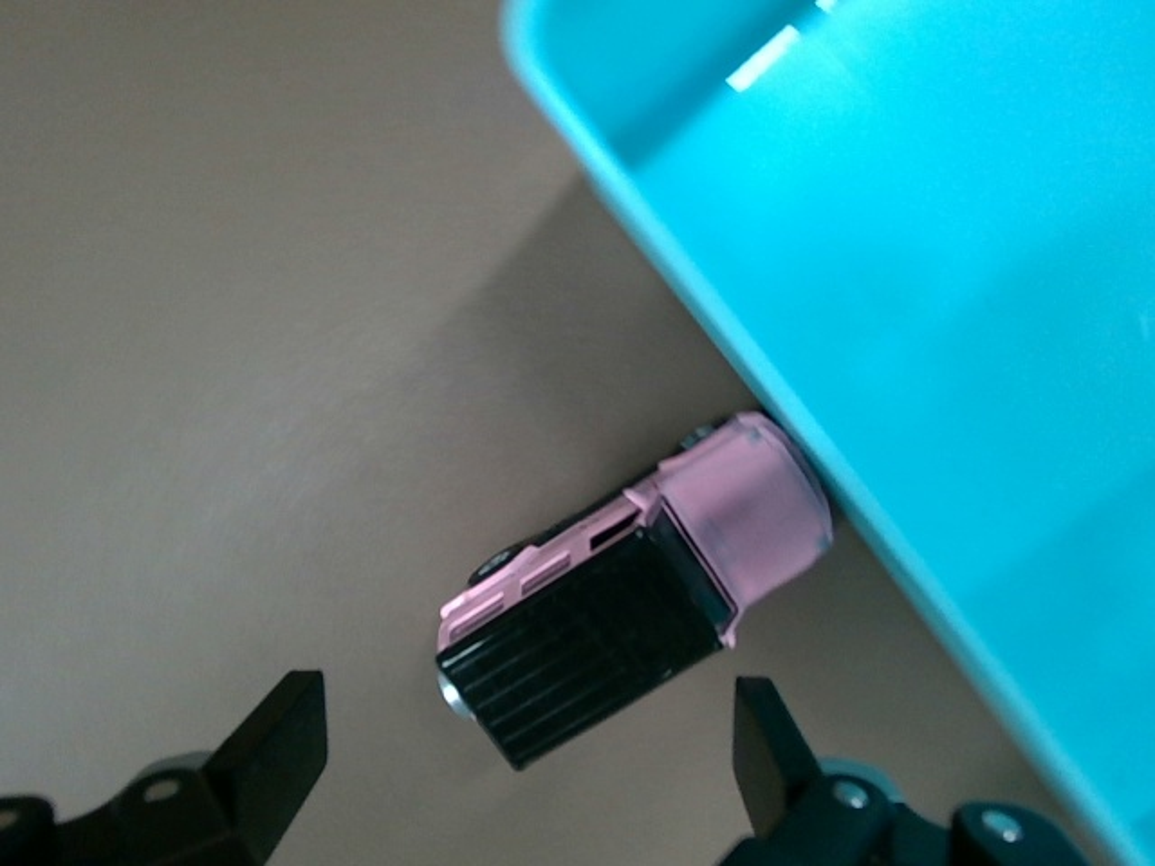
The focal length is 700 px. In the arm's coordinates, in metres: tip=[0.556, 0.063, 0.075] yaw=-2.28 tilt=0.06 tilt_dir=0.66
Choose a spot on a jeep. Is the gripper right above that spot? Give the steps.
Jeep: at (632, 605)
Spot straight below the gripper: (548, 638)
Offset right in the image ≈ 0.023 m
Offset up in the image ≈ 0.010 m
Image right, in the arm's axes = (cos(yaw), sin(yaw)) = (cos(-2.28), sin(-2.28)) = (-0.651, -0.759)
Image up, in the arm's axes = (-sin(yaw), cos(yaw)) = (0.759, -0.651)
Move = offset right × image right + offset up × image up = 0.023 × (-0.651, -0.759) + 0.010 × (0.759, -0.651) = (-0.007, -0.024) m
Target = tip + move = (0.556, 0.063) + (-0.007, -0.024) = (0.549, 0.039) m
Distance to move = √((-0.007)² + (-0.024)²) = 0.025 m
Lined up (within 0.02 m)? 0.025 ≥ 0.02, so no
